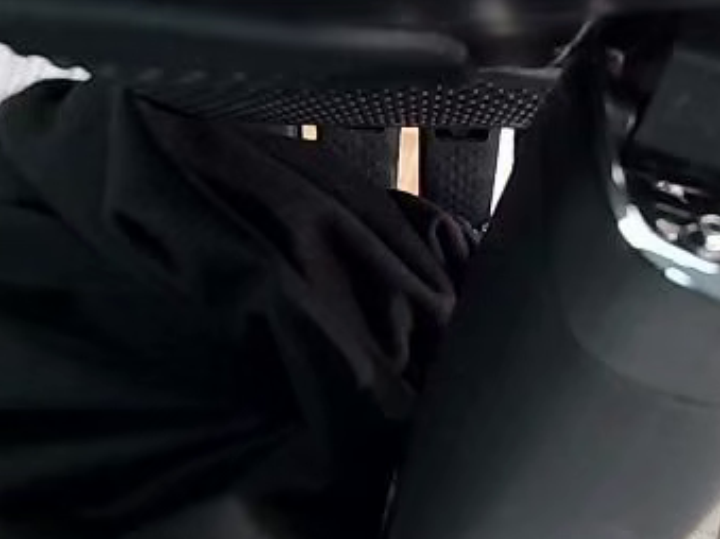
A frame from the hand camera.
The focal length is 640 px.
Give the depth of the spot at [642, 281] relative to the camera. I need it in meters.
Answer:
0.063 meters
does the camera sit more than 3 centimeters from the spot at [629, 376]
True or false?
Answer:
True
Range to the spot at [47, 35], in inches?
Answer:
2.6 inches
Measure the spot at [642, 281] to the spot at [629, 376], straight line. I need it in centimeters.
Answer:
1.2 centimeters
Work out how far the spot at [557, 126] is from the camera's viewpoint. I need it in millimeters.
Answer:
74 millimeters
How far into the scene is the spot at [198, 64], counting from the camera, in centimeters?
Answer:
7.1 centimeters
